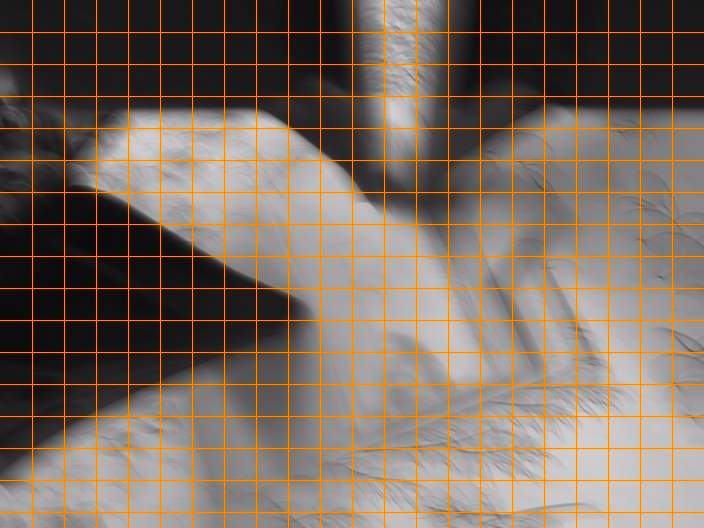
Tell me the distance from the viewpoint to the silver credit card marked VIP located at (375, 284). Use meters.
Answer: 0.156
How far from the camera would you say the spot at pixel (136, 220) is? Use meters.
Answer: 0.163
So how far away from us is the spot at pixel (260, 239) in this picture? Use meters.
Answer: 0.192
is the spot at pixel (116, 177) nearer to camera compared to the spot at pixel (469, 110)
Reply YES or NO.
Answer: NO
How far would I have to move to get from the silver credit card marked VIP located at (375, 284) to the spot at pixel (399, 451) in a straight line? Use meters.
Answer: 0.058
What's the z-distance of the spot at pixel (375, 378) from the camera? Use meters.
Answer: 0.155
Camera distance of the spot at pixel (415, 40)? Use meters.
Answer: 0.166
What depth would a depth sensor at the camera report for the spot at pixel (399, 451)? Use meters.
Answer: 0.160
